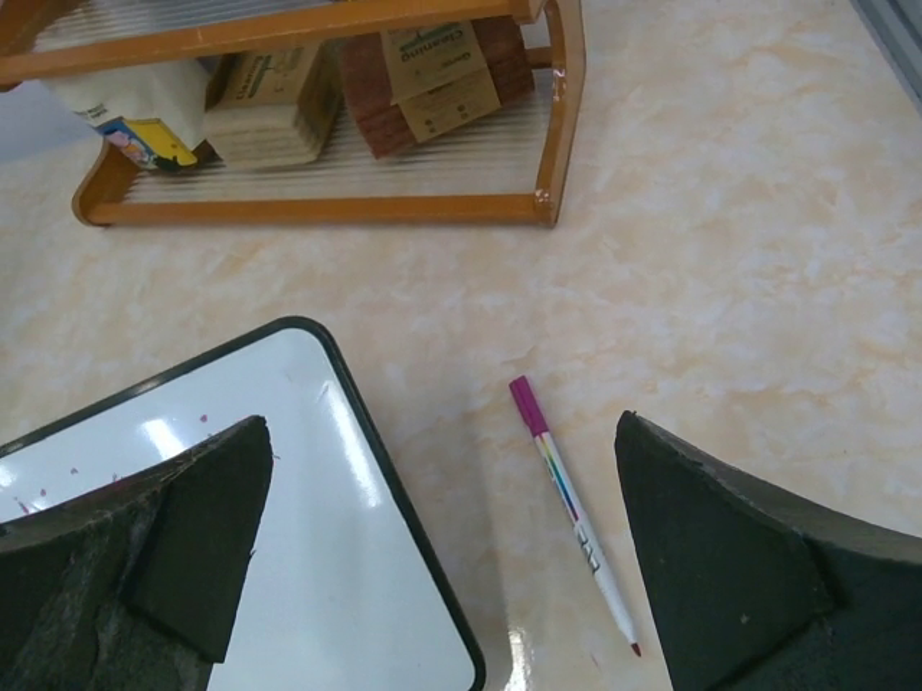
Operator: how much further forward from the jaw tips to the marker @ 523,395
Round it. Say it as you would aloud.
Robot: thirteen centimetres
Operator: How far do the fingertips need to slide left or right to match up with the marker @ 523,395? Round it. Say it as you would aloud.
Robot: right: four centimetres
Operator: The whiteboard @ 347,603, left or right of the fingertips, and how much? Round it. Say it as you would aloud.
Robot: left: five centimetres
